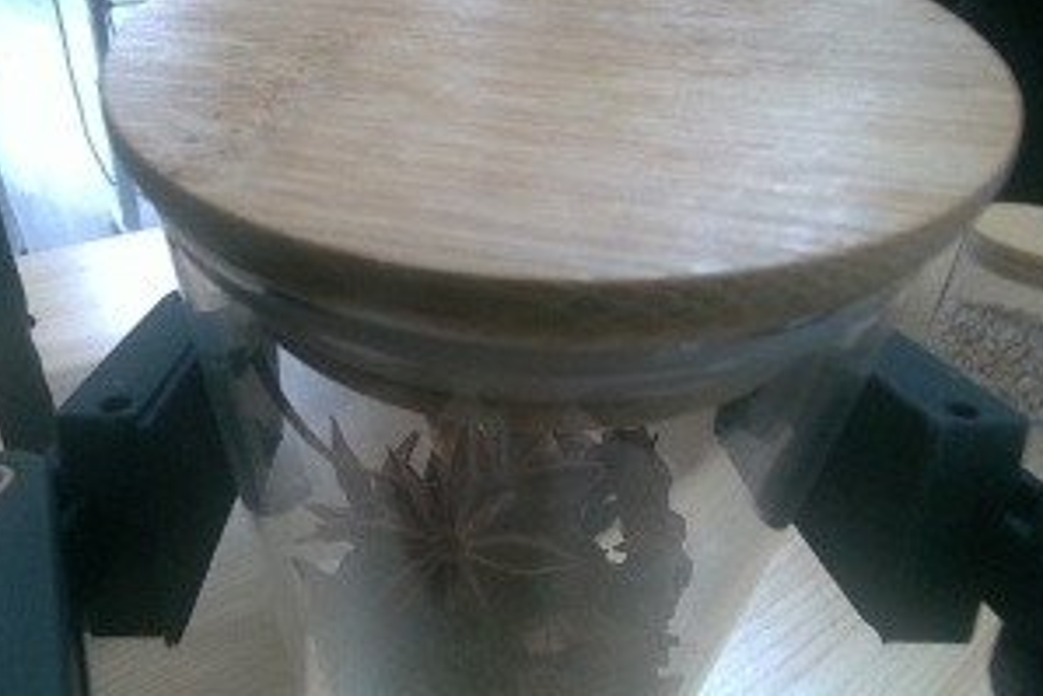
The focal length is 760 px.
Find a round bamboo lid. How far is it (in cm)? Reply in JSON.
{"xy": [530, 127], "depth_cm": 6.0}
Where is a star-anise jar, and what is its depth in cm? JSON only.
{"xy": [561, 159], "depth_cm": 5.7}
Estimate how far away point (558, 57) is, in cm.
7.0
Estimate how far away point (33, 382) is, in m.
0.247
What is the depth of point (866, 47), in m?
0.071
